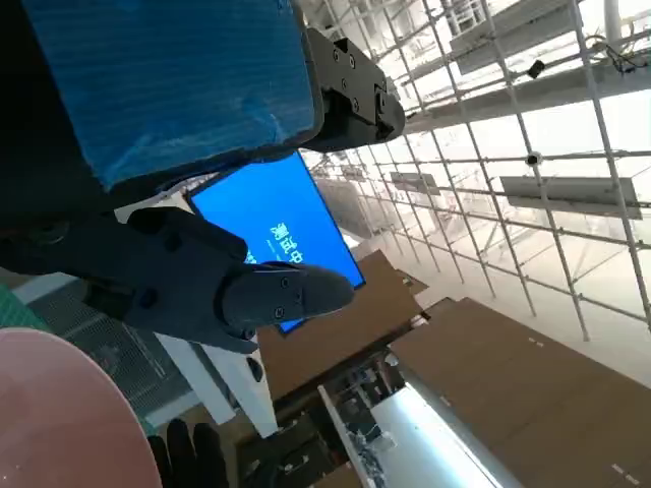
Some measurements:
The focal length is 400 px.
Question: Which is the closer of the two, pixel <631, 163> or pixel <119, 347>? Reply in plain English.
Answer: Looks like pixel <119, 347>.

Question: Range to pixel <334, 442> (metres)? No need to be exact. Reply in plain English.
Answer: Its depth is about 2.8 m.

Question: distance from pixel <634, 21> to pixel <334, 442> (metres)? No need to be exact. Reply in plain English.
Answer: It's about 3.1 m.

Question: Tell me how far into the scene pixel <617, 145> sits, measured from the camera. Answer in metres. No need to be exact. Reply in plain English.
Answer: Depth: 2.5 m.

